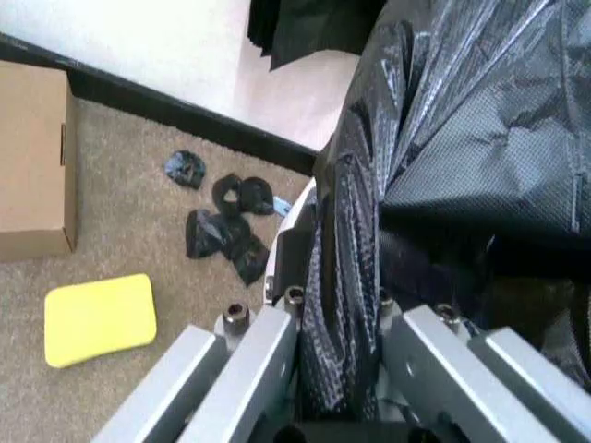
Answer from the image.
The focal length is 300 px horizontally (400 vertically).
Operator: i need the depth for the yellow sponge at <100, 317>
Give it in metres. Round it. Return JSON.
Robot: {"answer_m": 0.36}
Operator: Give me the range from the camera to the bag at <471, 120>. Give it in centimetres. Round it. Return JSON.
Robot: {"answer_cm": 10}
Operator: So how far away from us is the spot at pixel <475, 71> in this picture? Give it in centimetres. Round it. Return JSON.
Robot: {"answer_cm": 10}
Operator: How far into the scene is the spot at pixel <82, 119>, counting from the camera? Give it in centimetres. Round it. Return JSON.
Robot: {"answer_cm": 46}
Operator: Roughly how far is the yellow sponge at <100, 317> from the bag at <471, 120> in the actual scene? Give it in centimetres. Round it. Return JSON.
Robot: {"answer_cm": 41}
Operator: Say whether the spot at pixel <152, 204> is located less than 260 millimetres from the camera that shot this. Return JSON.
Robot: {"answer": false}
